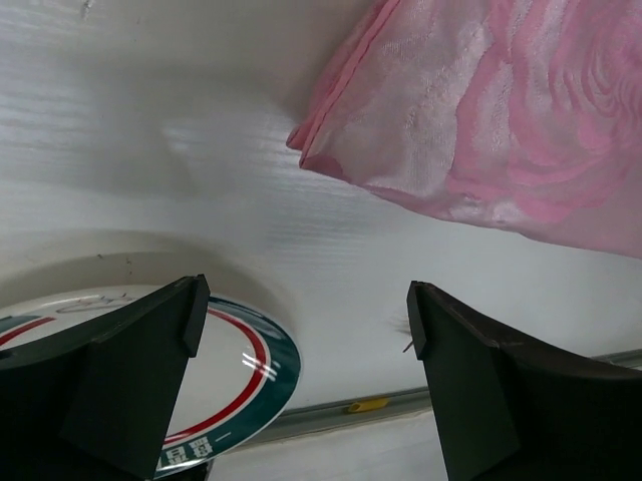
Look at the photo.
[INFO] point 560,448 range from camera (mm): 62
[INFO] distance between point 627,19 and point 536,226 (mm): 96
[INFO] point 601,124 z distance from camera (mm): 180
[INFO] closer to camera (point 627,19 vs point 536,226): point 627,19
